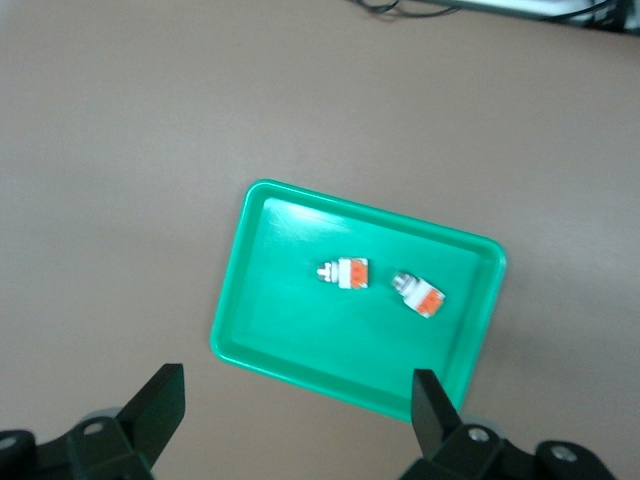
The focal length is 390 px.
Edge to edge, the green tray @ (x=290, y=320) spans 34 cm.
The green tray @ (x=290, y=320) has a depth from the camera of 53 cm.
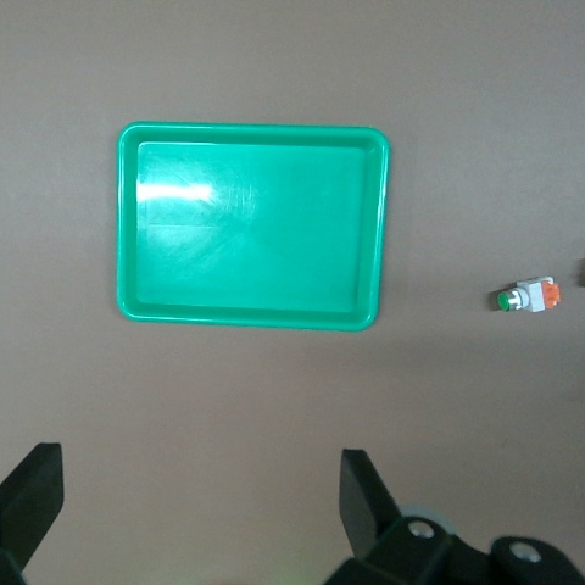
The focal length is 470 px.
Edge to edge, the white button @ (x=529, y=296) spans 4 cm.
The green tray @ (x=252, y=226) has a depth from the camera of 62 cm.
